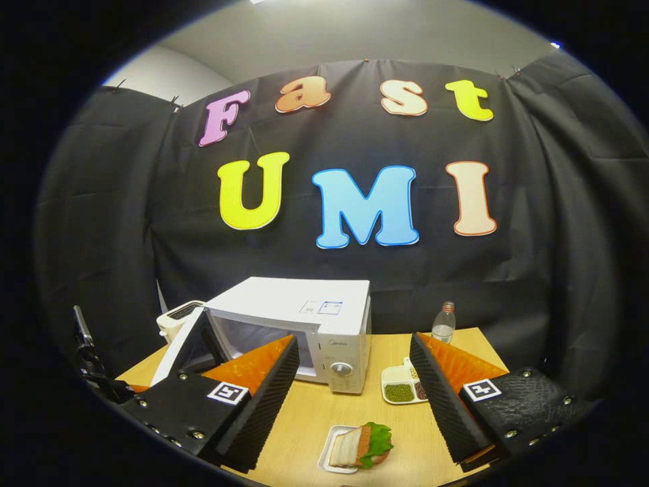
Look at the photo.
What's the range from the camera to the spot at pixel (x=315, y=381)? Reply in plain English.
Around 45.5 cm.
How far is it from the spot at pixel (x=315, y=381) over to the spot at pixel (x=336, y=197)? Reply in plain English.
Approximately 62.8 cm.
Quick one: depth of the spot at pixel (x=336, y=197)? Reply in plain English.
That's 69.3 cm.
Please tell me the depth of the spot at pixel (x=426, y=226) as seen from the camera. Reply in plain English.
Maybe 64.0 cm.
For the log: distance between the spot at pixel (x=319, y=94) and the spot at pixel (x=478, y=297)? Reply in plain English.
Roughly 105.6 cm.
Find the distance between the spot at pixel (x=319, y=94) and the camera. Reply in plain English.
Somewhere near 65.1 cm.
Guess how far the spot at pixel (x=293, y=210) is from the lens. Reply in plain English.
73.2 cm or so.
